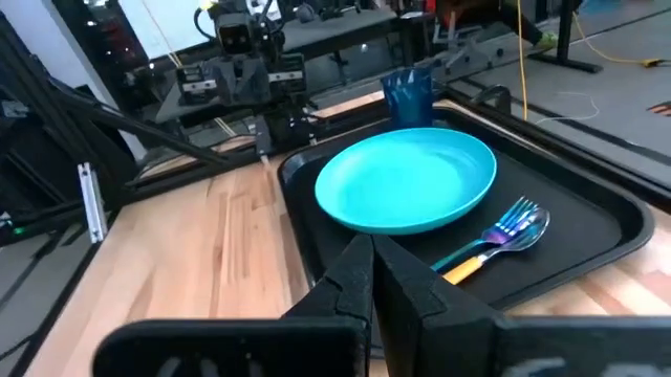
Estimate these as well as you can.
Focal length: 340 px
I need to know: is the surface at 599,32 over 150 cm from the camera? yes
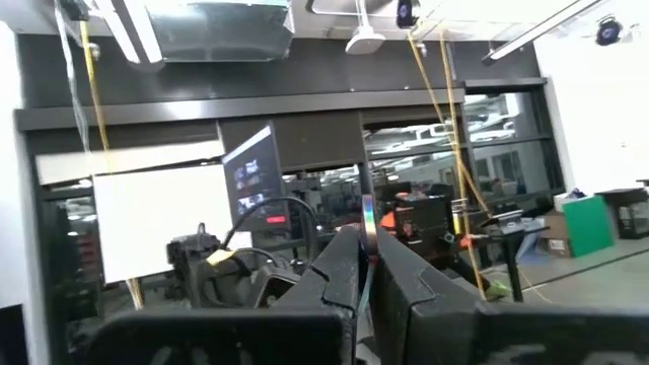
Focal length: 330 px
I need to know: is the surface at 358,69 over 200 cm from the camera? yes
